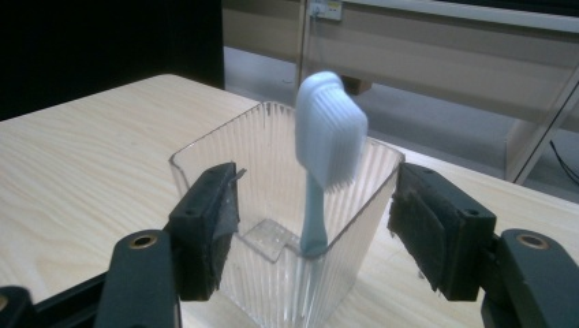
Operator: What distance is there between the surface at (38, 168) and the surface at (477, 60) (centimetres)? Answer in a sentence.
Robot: The distance separating the surface at (38, 168) and the surface at (477, 60) is roughly 137.9 centimetres.
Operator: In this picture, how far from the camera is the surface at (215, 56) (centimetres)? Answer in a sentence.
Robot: Along the camera's viewing axis, the surface at (215, 56) is 124.5 centimetres out.
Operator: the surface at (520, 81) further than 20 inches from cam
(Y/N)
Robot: Y
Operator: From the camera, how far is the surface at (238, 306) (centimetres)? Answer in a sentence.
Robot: The surface at (238, 306) appears at a camera distance of 20.9 centimetres.
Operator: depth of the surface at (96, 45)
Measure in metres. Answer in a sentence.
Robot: The z-distance from the camera to the surface at (96, 45) is 0.996 metres.
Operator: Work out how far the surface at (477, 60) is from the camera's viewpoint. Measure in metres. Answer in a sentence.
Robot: The surface at (477, 60) sits 1.161 metres from the camera.
